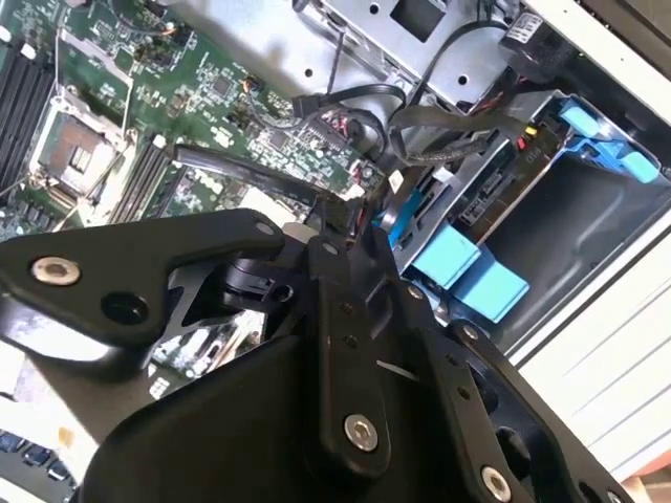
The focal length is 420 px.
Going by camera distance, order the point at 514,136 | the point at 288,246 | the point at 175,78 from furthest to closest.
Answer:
the point at 175,78, the point at 514,136, the point at 288,246

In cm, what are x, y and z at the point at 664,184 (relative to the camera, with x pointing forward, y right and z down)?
(18.4, 14.8, -2.9)

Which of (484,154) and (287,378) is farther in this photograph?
(484,154)

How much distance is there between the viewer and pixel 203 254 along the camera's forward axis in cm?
8.9

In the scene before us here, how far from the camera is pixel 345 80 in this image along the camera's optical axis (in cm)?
31.5

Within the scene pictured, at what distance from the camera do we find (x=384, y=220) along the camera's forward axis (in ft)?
0.774

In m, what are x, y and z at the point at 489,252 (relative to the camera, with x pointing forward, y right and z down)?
(0.211, 0.079, 0.001)

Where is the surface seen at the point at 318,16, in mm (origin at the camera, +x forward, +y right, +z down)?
(303, -12, -172)

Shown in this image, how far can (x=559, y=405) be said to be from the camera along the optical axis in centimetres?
39.3

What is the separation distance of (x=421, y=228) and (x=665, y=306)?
27.4 centimetres

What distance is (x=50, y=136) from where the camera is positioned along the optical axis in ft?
1.127

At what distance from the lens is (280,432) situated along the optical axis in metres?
0.066

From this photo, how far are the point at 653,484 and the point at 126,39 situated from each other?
756mm

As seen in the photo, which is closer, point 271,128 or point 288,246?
point 288,246

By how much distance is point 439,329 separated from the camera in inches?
4.40

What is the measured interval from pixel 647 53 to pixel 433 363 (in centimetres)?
15.0

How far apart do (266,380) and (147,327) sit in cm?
2.2

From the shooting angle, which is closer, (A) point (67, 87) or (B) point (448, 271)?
(B) point (448, 271)

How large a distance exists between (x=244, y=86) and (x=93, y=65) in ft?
0.423

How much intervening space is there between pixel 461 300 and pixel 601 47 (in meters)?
0.121

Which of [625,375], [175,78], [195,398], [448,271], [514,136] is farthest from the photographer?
[625,375]

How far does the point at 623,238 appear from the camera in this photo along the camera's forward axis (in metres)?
0.188

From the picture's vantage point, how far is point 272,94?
1.035 feet
